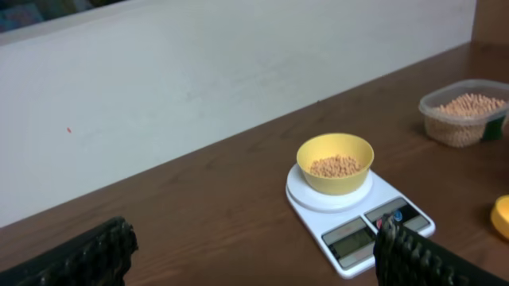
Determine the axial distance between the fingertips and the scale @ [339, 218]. 22.2cm
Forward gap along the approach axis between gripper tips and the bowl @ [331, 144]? 34.1cm
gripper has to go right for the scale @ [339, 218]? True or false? true
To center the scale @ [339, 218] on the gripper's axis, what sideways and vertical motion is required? 12.2cm right, then 19.4cm down
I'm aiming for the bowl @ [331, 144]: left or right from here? right
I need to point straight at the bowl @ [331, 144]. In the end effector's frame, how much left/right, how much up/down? 13.1cm right, then 13.1cm down
